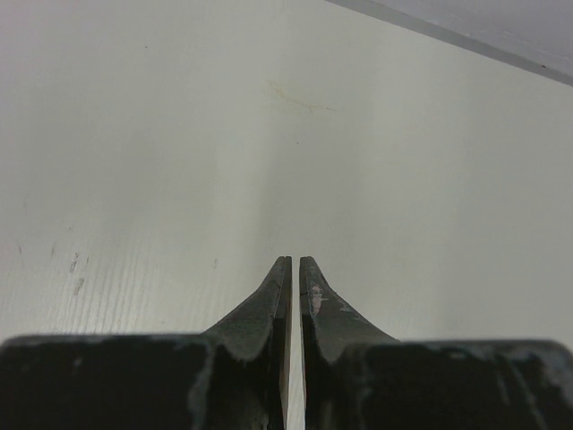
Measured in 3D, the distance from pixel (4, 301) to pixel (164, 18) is 22.1cm.
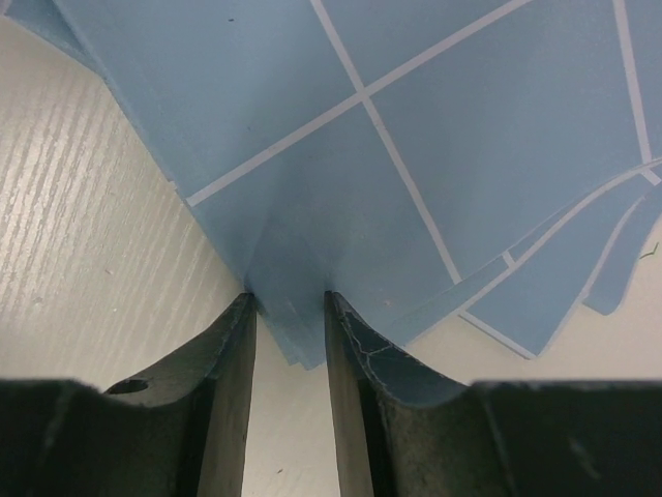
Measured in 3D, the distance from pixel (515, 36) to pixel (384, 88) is 4.6cm.
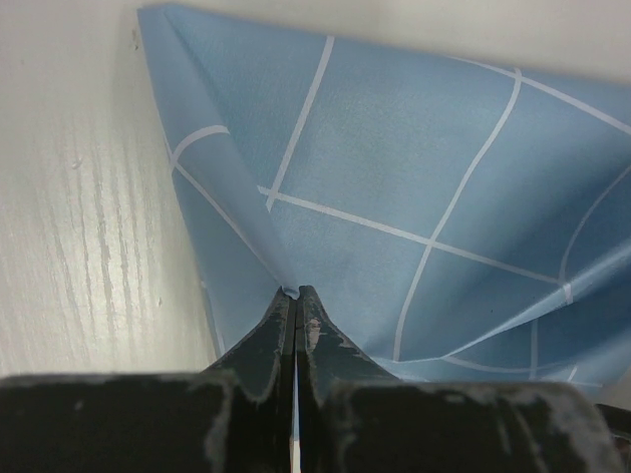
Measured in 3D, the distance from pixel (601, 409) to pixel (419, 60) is 23.7cm.
